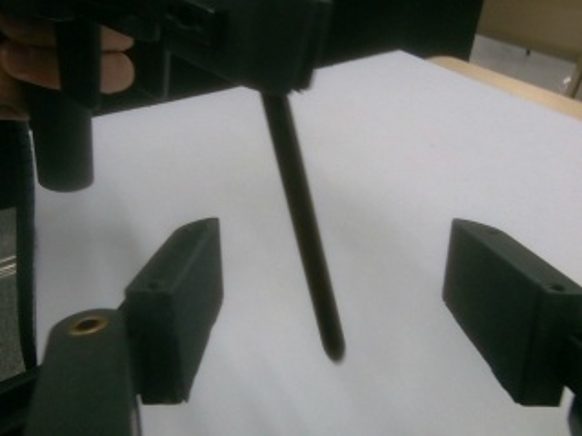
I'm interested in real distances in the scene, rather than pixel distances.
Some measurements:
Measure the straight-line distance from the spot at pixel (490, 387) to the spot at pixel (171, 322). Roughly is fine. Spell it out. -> seventeen centimetres
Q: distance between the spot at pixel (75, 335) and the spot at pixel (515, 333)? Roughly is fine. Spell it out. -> eight centimetres
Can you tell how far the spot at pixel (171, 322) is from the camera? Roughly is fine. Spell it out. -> seven centimetres
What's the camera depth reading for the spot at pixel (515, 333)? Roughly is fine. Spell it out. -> eight centimetres
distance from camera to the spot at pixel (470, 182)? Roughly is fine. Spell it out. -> thirty-one centimetres
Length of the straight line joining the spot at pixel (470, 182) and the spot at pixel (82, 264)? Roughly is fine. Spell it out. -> twenty-nine centimetres
